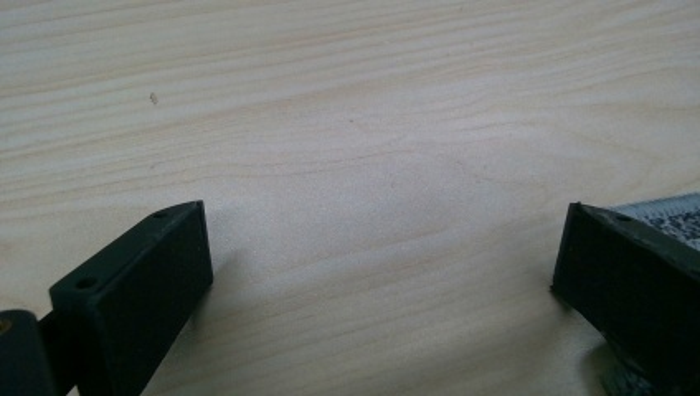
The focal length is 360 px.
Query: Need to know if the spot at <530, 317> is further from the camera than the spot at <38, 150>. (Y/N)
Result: N
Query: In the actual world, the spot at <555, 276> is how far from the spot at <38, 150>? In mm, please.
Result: approx 164mm
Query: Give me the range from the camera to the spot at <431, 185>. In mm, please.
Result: Looks like 111mm.
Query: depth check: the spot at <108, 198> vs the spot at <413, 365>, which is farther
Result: The spot at <108, 198> lies farther out.
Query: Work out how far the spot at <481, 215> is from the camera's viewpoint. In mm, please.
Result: Its depth is about 106mm.
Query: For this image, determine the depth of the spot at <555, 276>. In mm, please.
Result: Estimated at 94mm.
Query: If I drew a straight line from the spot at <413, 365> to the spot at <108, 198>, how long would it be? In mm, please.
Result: It comes to 102mm.
